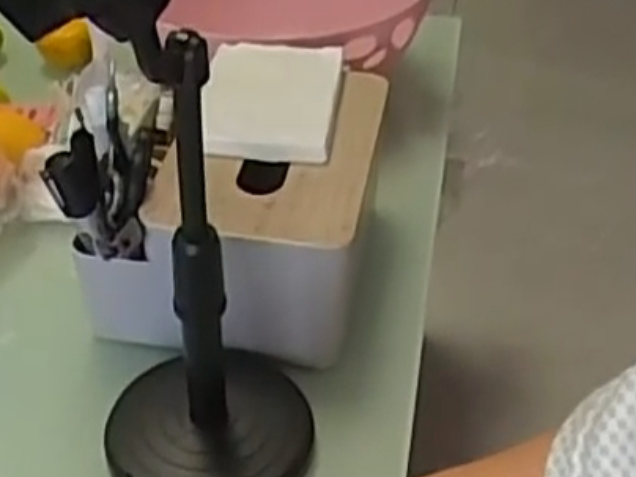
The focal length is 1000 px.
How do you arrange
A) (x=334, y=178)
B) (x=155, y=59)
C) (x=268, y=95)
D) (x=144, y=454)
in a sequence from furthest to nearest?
(x=268, y=95) > (x=334, y=178) > (x=144, y=454) > (x=155, y=59)

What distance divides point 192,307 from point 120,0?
0.18 meters

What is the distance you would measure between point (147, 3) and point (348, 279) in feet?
0.86

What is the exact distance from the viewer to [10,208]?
66.8 cm

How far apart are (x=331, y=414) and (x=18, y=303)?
0.771 ft

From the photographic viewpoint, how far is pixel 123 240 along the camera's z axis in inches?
21.59

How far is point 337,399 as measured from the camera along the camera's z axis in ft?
1.98

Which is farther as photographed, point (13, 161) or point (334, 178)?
point (13, 161)

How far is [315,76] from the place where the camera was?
2.126ft

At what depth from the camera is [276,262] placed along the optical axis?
54.1cm

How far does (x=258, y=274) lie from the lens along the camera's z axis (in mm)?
549

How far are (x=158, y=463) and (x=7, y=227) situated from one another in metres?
0.23

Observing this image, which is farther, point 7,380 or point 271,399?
point 7,380

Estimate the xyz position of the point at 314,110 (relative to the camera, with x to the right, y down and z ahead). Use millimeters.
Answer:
(-3, -77, 610)

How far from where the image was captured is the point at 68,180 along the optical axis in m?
0.53

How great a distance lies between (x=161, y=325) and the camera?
0.58 m

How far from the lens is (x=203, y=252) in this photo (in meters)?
0.45

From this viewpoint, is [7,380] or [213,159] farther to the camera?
[7,380]

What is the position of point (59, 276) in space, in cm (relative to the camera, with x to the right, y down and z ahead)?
(-18.0, 2.6, 68.9)

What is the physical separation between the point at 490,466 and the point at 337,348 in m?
0.22

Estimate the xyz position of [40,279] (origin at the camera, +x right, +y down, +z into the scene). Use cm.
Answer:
(-19.2, 2.8, 68.2)

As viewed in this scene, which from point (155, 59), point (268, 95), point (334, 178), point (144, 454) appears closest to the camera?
point (155, 59)

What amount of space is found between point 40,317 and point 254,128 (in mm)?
217
